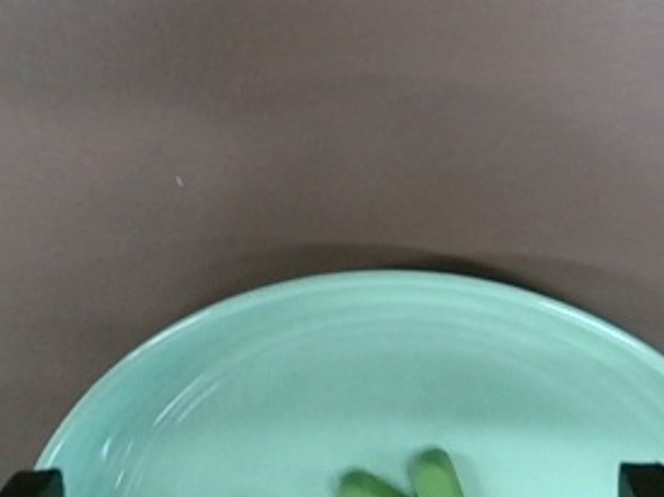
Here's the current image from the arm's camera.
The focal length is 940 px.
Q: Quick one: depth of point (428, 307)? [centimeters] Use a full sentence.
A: Point (428, 307) appears at a camera distance of 22.1 cm.
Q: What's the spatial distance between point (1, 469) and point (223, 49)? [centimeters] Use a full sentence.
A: The distance of point (1, 469) from point (223, 49) is about 13.1 cm.
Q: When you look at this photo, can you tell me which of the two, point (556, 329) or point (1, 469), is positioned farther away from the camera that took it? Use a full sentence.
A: From the camera's viewpoint, the farther of point (556, 329) and point (1, 469) is point (1, 469).
